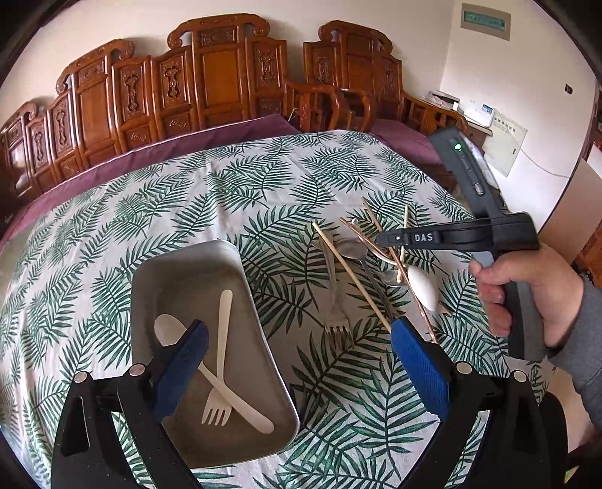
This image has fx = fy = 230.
the cream plastic spoon at (168, 330) range from camera:
19.6 cm
spatial distance the grey rectangular metal tray at (196, 263) to the metal fork at (334, 320):
16.6 cm
more distant: the metal fork at (334, 320) or the palm-leaf tablecloth at (225, 196):
the palm-leaf tablecloth
the grey rectangular metal tray at (196, 263) depth (from camera):
24.3 cm
